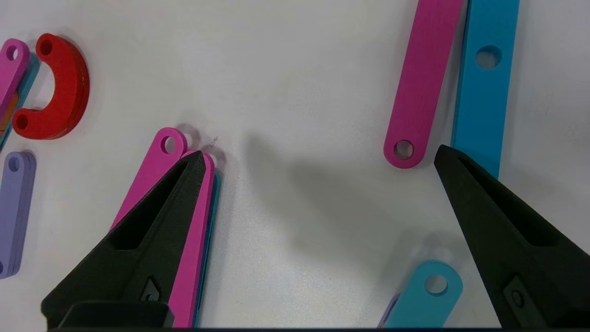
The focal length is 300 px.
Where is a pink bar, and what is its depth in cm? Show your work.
Pixel: (400, 132)
Edges: (400, 76), (440, 86)
Apparent size = √((440 − 400)² + (86 − 76)²) = 41 px
Real size ≈ 1.7 cm
Distance = focal length × real size ÷ apparent size = 300 × 1.7 ÷ 41 = 12.4 cm
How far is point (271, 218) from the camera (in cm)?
15.7
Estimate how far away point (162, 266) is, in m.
0.09
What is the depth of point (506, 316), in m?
0.08
